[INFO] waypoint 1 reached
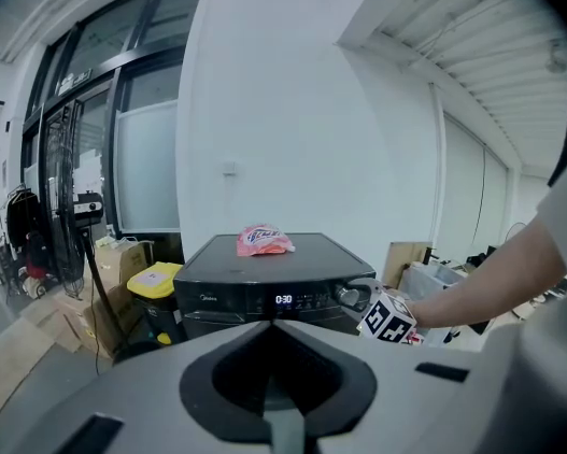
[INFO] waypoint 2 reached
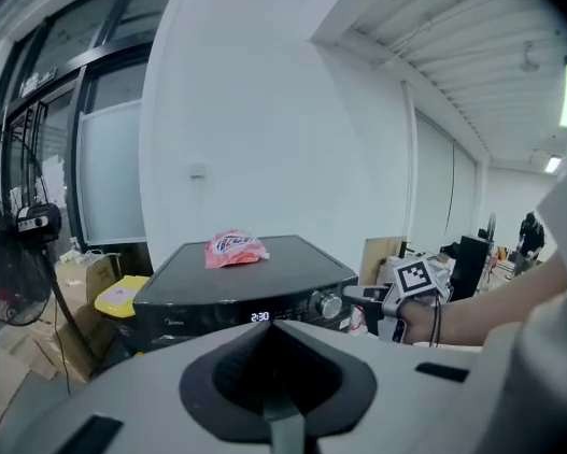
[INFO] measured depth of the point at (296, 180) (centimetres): 109.0
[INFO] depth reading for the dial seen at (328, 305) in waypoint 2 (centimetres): 37.8
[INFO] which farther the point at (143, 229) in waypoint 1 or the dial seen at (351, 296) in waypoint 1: point at (143, 229) in waypoint 1
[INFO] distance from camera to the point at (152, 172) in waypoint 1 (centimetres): 116.7
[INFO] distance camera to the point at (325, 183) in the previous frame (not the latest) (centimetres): 112.4
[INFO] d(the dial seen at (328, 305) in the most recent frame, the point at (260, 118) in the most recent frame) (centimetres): 108.4
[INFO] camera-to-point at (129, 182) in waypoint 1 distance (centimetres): 114.7
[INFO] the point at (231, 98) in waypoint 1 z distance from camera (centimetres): 90.5
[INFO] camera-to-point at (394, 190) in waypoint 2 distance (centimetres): 139.8
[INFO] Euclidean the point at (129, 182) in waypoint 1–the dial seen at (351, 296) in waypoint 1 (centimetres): 191.2
